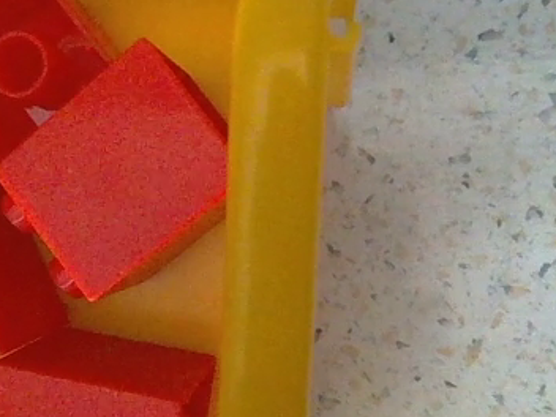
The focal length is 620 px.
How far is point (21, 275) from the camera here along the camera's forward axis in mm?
131

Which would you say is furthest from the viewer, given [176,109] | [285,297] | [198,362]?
[198,362]

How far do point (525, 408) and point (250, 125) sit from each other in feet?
0.354

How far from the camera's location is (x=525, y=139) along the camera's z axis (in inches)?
5.40

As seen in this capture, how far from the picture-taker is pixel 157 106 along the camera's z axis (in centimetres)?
11.0

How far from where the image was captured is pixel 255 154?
0.064m

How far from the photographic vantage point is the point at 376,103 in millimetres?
140

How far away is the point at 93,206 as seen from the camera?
0.111 m

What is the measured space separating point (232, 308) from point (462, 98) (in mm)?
93

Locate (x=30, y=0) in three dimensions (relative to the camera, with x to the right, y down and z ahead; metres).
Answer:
(-0.049, -0.041, 0.123)

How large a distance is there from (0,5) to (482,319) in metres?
0.121

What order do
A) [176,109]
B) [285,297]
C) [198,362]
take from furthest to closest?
[198,362]
[176,109]
[285,297]

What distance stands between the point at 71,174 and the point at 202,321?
47 millimetres

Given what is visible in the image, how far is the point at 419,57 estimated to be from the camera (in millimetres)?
139

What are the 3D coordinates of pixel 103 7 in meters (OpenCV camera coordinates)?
(-0.039, -0.044, 0.138)

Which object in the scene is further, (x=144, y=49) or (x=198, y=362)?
(x=198, y=362)

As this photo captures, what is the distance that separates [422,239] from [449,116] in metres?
0.028

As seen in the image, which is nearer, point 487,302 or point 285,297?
point 285,297

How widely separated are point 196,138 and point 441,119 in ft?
0.194

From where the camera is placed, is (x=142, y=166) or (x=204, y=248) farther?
(x=204, y=248)

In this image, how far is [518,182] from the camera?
0.451ft

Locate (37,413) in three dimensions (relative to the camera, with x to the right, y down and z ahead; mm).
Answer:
(-46, 39, 115)

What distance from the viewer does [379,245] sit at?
141 millimetres
